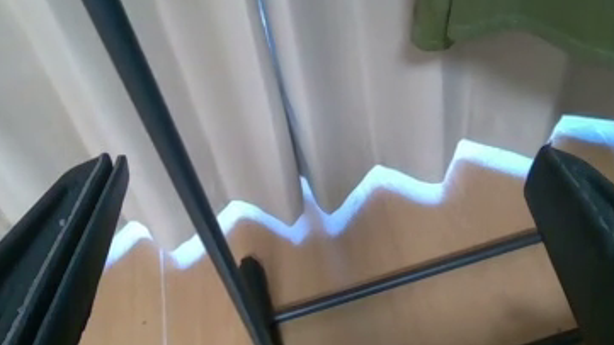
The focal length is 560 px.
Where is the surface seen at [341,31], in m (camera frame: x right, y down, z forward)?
(0.038, -0.162, 0.645)

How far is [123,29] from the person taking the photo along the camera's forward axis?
0.225m

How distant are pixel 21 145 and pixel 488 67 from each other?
0.624 m

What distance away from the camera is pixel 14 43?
1.883ft

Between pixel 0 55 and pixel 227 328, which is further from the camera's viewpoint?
pixel 227 328

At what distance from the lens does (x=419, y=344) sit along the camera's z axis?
80.9 centimetres

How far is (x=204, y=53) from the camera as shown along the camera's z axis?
625 millimetres

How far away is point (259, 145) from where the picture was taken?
0.720 m

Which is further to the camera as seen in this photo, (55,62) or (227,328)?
(227,328)

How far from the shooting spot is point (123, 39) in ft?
0.747

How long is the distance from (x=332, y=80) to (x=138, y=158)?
282mm

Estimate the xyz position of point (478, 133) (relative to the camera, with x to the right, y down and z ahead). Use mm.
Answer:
(264, -60, 871)

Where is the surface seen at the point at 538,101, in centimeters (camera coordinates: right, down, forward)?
(33.4, -10.3, 82.2)

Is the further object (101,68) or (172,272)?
(172,272)

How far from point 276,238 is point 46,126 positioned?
1.334ft

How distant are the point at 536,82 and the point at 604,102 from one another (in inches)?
6.86

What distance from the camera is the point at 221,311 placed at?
34.68 inches

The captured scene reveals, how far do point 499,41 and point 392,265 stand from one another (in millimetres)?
371

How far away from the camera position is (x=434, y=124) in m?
0.778

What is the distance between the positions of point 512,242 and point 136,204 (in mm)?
583

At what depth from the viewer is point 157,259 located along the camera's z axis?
94.7 centimetres
